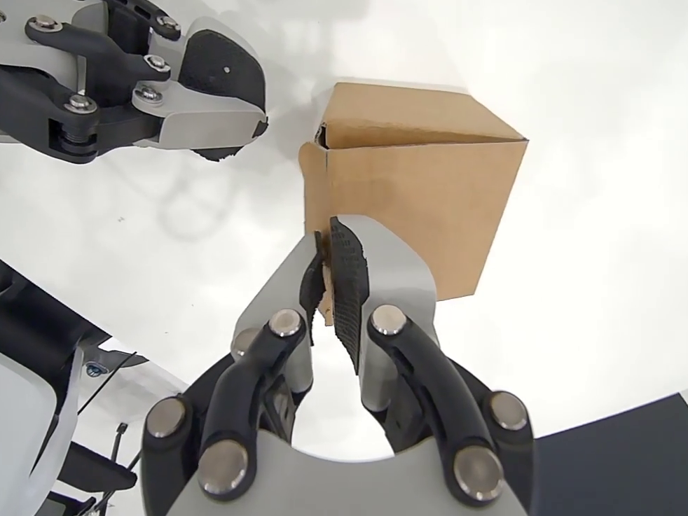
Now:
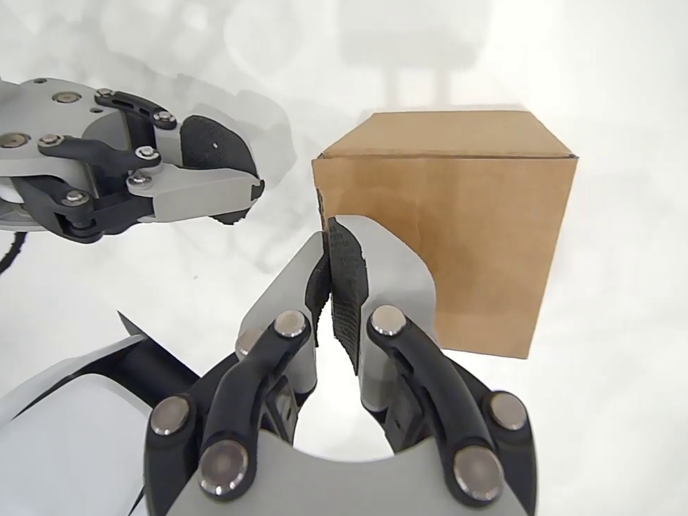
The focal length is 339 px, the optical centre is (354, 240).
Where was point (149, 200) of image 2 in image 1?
[158, 121]
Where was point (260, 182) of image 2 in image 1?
[265, 119]
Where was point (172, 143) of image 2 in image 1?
[174, 56]
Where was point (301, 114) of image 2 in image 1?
[296, 52]
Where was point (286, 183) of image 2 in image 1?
hidden
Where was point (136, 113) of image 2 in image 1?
[129, 10]
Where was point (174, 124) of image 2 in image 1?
[178, 35]
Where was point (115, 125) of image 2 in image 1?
[97, 20]
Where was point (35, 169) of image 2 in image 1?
[19, 58]
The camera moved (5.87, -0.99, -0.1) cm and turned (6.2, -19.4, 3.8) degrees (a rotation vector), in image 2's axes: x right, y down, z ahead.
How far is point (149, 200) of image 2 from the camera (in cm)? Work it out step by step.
In image 1: (158, 121)
Lens distortion: small
Corrected for the turn = (158, 121) rotated by (-6.2, 19.4, -3.8) degrees = (288, 180)
Parallax in x = 288 - 149 = 139 px
Pixels from centre = 288 - 354 = -66 px
Depth = (focal length * move right - pixels from centre * move ahead) / parallax = (339 * 5.87 - (-66) * (-0.1)) / 139 = (1989.93 - 6.6) / 139 = 1983.33 / 139 = 14.3 cm
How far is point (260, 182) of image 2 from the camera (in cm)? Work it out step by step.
In image 1: (265, 119)
Lens distortion: small
Corrected for the turn = (265, 119) rotated by (-6.2, 19.4, -3.8) degrees = (377, 164)
Parallax in x = 377 - 260 = 117 px
Pixels from centre = 377 - 354 = 23 px
Depth = (focal length * move right - pixels from centre * move ahead) / parallax = (339 * 5.87 - 23 * (-0.1)) / 117 = (1989.93 - (-2.3)) / 117 = 1992.23 / 117 = 17.0 cm
